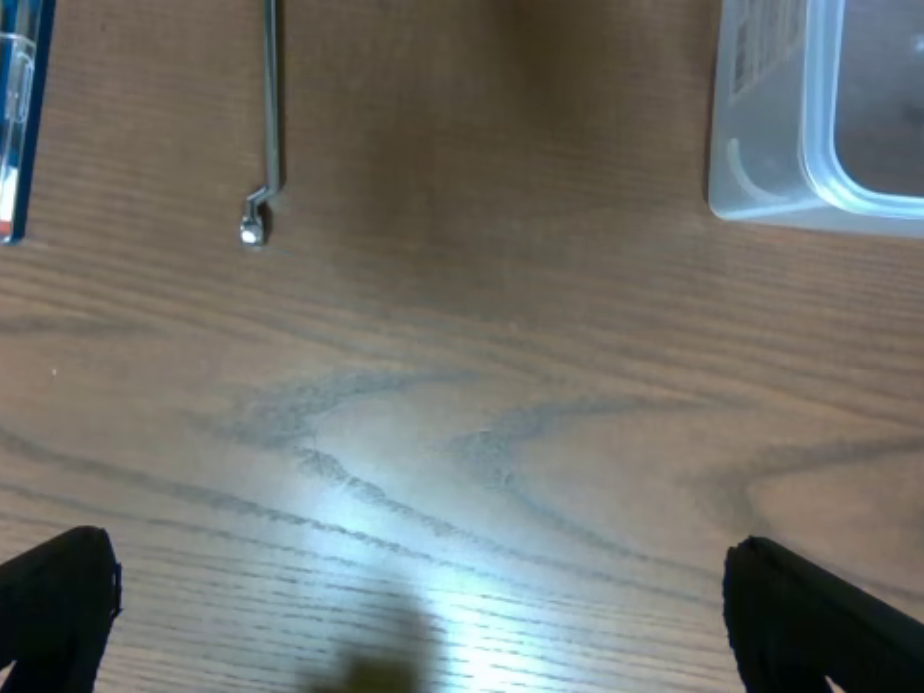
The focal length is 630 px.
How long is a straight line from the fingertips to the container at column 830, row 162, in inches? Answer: 6 in
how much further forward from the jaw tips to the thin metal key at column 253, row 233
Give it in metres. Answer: 0.19 m
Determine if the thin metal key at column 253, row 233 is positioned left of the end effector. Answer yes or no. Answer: yes
